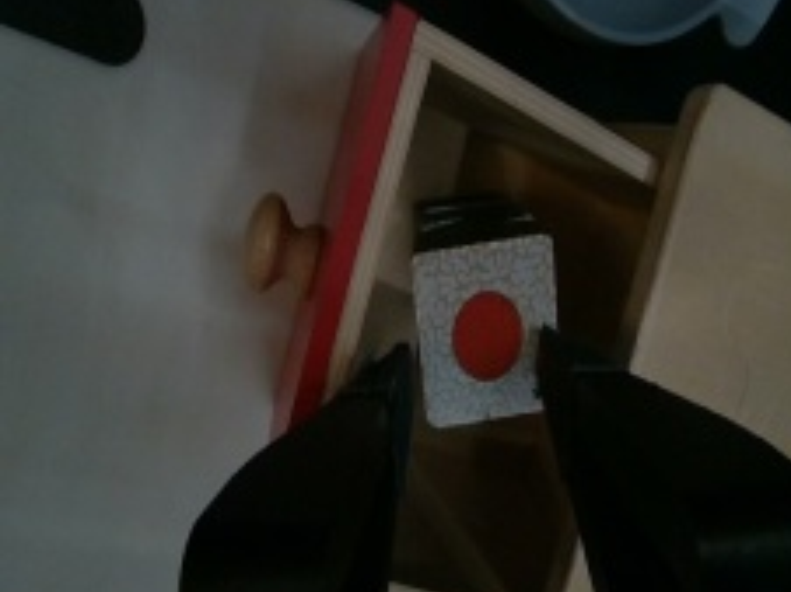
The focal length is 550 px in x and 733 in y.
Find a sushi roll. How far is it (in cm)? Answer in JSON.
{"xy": [481, 317], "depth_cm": 14.4}
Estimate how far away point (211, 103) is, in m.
0.20
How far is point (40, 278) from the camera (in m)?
0.20
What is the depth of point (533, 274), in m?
0.14
